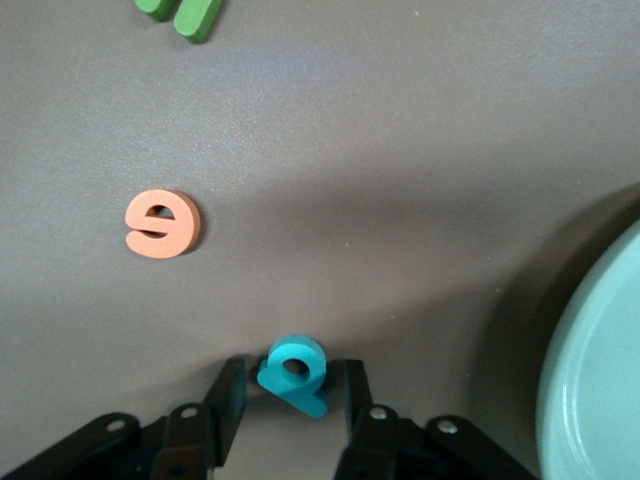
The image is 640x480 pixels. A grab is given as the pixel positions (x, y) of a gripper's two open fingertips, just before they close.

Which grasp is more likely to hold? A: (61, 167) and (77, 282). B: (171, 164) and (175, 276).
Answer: B

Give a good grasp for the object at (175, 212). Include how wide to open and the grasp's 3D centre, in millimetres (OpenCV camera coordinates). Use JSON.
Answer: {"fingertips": [[148, 160], [185, 280]], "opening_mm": 48, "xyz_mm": [-59, -8, 147]}

